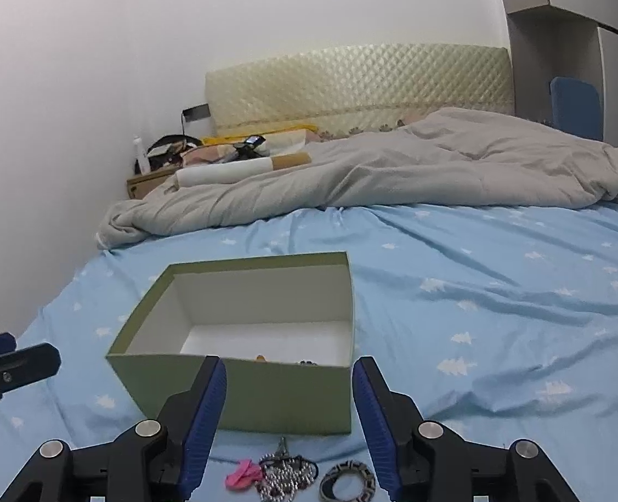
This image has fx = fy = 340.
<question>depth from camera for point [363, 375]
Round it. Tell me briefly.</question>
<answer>The range from the camera to point [363, 375] is 11 cm.</answer>
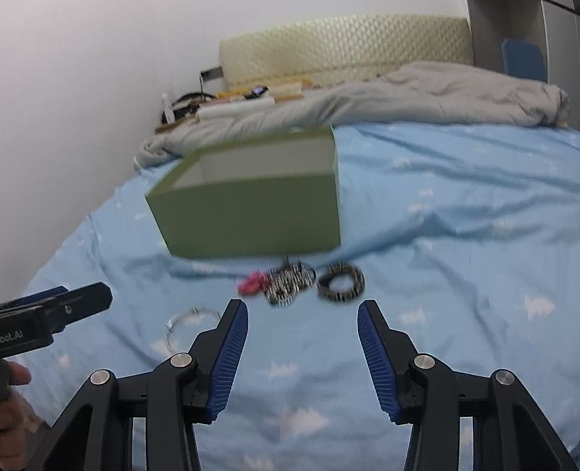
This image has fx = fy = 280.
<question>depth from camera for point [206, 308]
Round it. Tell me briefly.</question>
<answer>The range from the camera to point [206, 308] is 30 cm.</answer>
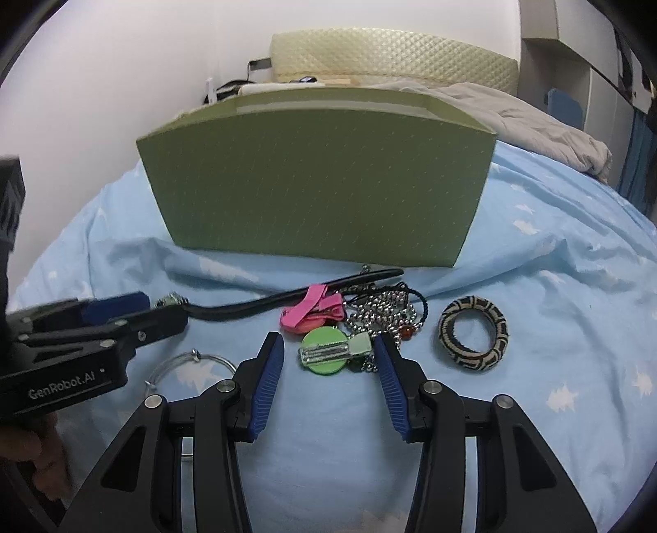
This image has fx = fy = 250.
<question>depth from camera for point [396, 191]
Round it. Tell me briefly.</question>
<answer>The range from the camera to point [396, 191] is 14 cm.</answer>
